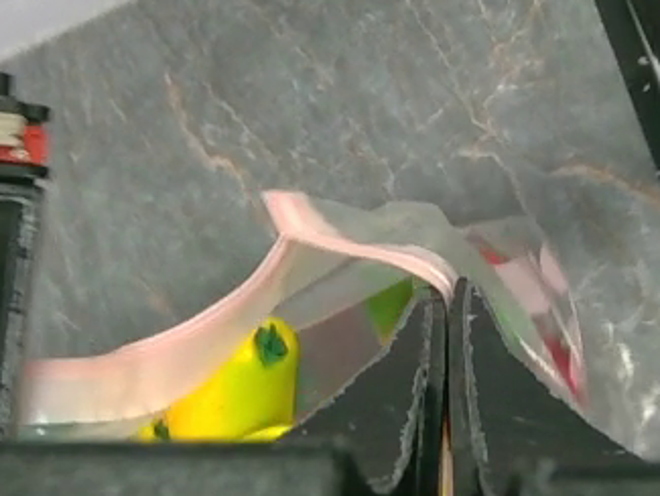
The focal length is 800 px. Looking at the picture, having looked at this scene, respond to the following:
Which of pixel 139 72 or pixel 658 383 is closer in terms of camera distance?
pixel 658 383

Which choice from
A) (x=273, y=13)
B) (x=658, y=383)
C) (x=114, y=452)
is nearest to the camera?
(x=114, y=452)

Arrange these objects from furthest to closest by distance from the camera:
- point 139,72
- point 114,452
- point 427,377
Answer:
point 139,72 → point 427,377 → point 114,452

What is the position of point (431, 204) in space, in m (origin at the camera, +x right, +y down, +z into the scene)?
(0.069, -0.029, 0.532)

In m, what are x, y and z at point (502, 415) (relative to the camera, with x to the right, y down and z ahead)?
(0.019, 0.018, 0.085)

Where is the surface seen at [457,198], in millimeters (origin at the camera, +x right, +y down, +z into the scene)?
(86, -33, 525)

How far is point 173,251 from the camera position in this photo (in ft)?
2.036

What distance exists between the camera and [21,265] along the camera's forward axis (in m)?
0.197

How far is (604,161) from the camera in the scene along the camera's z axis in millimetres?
484

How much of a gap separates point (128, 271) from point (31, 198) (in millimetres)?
452

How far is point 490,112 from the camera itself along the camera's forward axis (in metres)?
0.527

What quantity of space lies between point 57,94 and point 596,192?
469 mm

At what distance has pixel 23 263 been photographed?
0.197 m

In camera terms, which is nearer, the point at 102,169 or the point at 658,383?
the point at 658,383

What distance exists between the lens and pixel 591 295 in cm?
47.0

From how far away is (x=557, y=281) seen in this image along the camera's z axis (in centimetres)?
47.7

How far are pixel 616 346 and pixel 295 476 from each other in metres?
0.457

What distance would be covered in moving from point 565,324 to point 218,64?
346 millimetres

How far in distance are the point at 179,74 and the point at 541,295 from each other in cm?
35.3

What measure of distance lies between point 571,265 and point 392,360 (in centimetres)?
40.0

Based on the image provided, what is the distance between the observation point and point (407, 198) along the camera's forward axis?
0.542 meters

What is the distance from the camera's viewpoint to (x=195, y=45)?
65.9 centimetres
